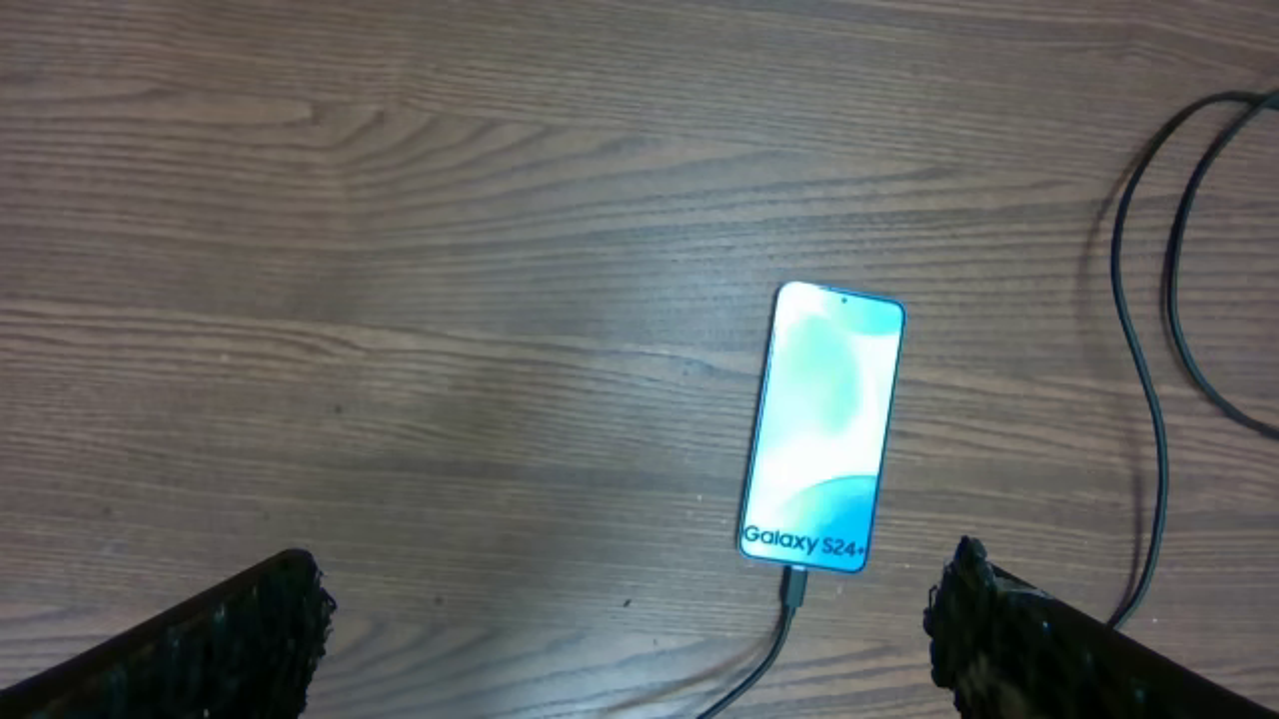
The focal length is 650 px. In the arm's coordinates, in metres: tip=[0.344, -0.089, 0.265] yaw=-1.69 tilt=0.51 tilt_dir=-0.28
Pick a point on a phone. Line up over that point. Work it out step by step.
Phone: at (814, 470)
Where the gripper would land: (595, 444)
Gap right in the image: about 0.123 m
Gap up in the image: about -0.013 m
Image right, in the arm's axes = (cos(yaw), sin(yaw)) = (cos(-1.69), sin(-1.69)) = (-0.119, -0.993)
Image up, in the arm's axes = (-sin(yaw), cos(yaw)) = (0.993, -0.119)
Move = gap right * image right + gap up * image up = 0.123 * (-0.119, -0.993) + (-0.013) * (0.993, -0.119) = (-0.028, -0.121) m
Goal = tip + move = (0.344, -0.089) + (-0.028, -0.121) = (0.316, -0.210) m
Length of the move = sqrt((-0.028)^2 + (-0.121)^2) = 0.124 m
Lined up before the move (within 0.02 m)? 0.124 >= 0.02, so no
